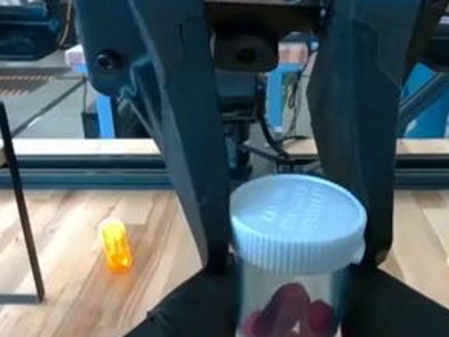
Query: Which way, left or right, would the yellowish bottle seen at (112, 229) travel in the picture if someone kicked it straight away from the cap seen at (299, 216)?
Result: left
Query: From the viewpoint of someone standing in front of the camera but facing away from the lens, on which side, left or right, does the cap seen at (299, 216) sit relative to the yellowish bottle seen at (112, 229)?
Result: right
